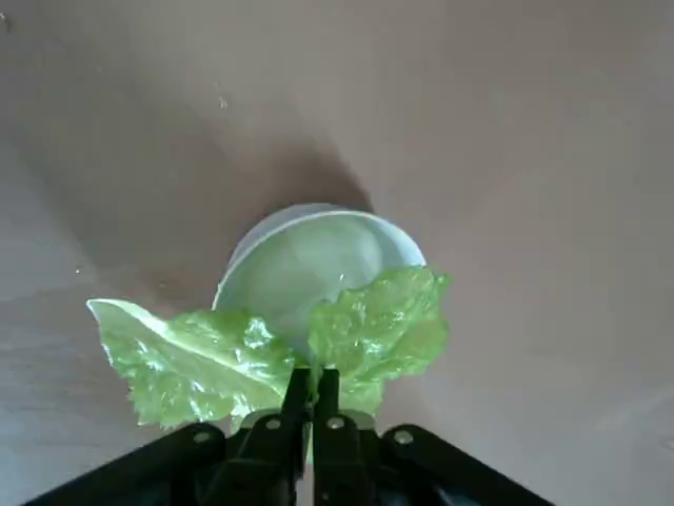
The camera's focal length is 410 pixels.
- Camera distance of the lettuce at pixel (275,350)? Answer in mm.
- 164 millimetres
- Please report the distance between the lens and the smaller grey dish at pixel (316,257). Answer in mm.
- 226 millimetres
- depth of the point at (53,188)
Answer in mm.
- 189 millimetres
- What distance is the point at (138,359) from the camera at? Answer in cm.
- 15.3 centimetres
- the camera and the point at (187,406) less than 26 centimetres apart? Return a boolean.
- true
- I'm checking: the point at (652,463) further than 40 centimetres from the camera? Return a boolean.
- true
